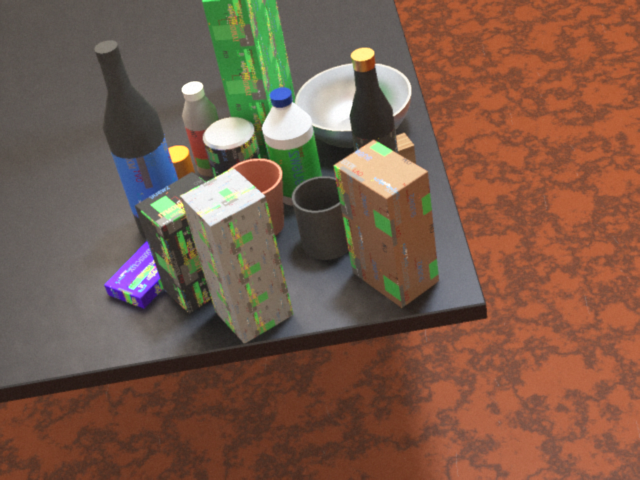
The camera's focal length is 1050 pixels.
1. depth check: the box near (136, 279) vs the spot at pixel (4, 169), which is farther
spot at pixel (4, 169)
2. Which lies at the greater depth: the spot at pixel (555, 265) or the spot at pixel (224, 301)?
spot at pixel (555, 265)
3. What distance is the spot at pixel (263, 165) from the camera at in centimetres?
147
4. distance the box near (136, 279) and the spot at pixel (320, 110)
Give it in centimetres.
42
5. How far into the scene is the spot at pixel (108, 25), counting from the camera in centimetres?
201
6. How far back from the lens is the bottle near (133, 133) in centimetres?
139
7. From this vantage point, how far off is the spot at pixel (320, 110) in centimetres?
166
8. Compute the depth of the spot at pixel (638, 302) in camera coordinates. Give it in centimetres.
220
